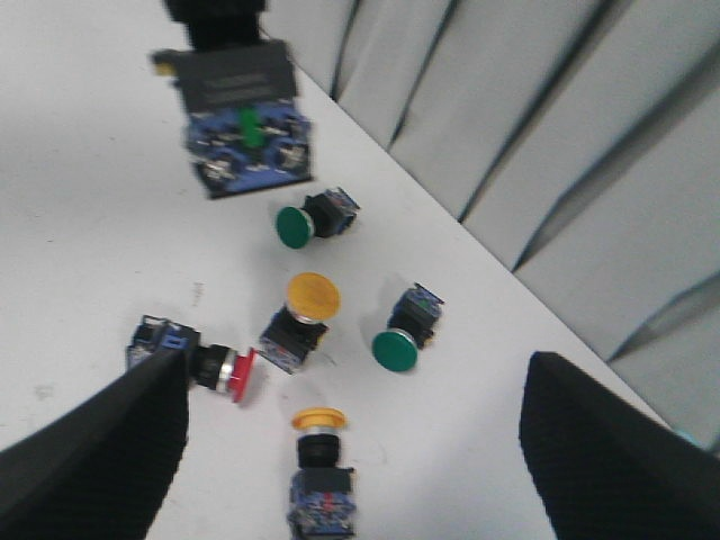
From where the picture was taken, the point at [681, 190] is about 43.6 centimetres away.
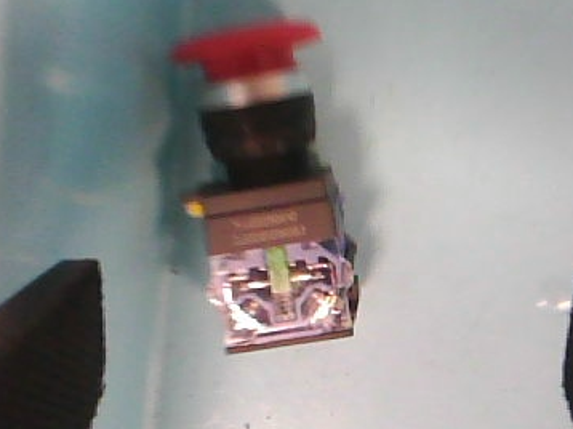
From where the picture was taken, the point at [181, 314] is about 23.8 centimetres away.
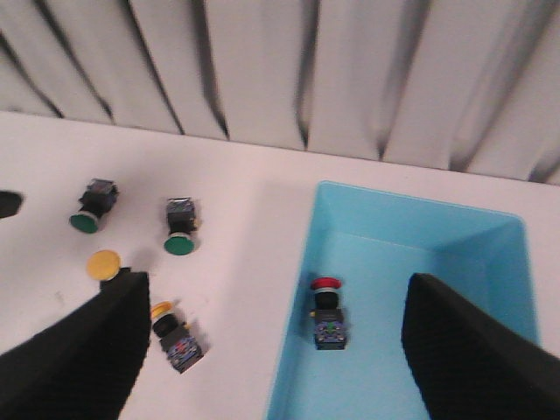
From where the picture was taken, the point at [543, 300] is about 53.3 centimetres away.
